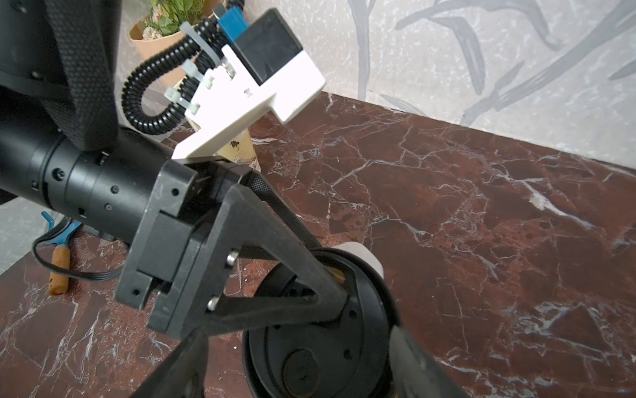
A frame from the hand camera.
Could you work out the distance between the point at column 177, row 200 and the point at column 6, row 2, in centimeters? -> Roughly 8.8 cm.
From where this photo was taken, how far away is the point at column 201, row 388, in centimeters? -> The depth is 8.5 cm.
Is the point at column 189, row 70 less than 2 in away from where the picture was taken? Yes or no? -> No
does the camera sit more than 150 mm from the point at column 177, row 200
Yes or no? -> No
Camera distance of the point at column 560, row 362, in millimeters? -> It's about 262 mm away.
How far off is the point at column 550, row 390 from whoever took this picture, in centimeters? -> Approximately 25.2 cm.
